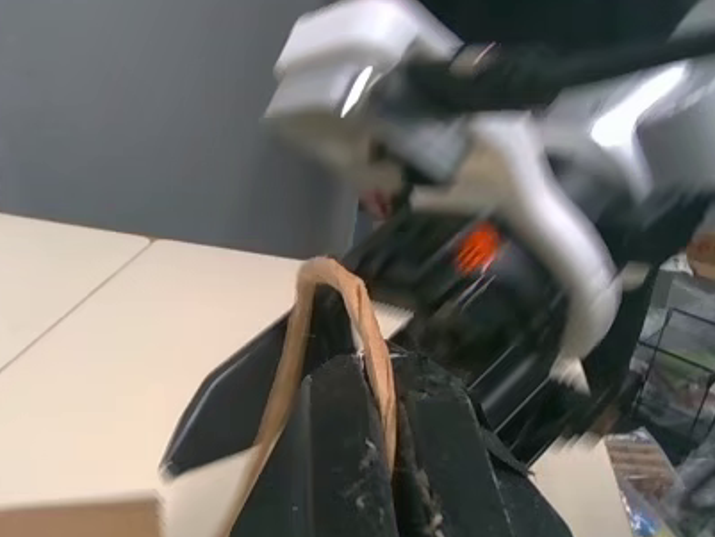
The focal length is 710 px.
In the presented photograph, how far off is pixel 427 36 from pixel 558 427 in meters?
0.094

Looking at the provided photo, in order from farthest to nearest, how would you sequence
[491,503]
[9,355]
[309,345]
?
1. [9,355]
2. [309,345]
3. [491,503]

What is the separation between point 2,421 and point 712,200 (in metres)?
0.356

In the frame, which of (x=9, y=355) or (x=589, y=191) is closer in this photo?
(x=589, y=191)

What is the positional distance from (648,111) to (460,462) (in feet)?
0.553

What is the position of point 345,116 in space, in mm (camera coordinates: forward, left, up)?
(153, 3, 32)

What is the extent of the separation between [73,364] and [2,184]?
604 millimetres

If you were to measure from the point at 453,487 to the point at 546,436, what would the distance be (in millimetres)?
111

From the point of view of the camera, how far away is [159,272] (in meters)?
0.573

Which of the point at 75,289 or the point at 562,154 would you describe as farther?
the point at 75,289

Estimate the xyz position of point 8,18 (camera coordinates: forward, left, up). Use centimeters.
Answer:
(86.2, 43.1, 30.8)

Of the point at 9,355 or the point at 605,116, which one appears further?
the point at 9,355

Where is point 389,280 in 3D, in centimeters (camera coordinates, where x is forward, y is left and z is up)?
(17.4, -0.8, -0.3)

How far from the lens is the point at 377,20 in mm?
148

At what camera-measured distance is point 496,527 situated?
2.39 inches

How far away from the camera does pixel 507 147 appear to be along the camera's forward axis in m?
0.160

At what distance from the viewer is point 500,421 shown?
157mm

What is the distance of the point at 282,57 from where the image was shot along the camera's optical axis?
166 millimetres

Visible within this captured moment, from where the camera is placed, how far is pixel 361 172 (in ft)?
0.568

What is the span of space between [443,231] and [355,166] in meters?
0.026

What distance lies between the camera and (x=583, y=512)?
14.28 inches

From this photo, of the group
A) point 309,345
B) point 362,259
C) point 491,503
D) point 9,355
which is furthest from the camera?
point 9,355

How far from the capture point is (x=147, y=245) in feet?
2.031
